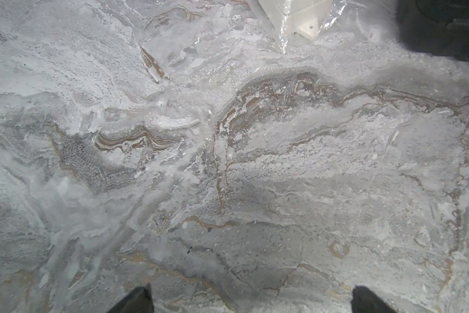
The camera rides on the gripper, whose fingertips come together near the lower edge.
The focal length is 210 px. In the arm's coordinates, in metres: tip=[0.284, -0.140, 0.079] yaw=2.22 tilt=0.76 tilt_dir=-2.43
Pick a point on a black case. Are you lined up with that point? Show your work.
Black case: pixel (468, 28)
Going straight down, the gripper lands at: (257, 278)
Offset right in the image ≈ 0.161 m
Offset up in the image ≈ 0.166 m
Image right, in the arm's axes = (cos(yaw), sin(yaw)) = (cos(2.22), sin(2.22)) = (-0.605, 0.797)
Image up, in the arm's axes = (-sin(yaw), cos(yaw)) = (-0.797, -0.605)
Move = offset right * image right + offset up * image up = 0.161 * (-0.605, 0.797) + 0.166 * (-0.797, -0.605) = (-0.230, 0.028) m
Goal = tip + move = (0.284, -0.140) + (-0.230, 0.028) = (0.054, -0.112) m
Distance to move = sqrt((-0.230)^2 + 0.028^2) = 0.232 m
Lined up (within 0.02 m)? 0.232 >= 0.02, so no
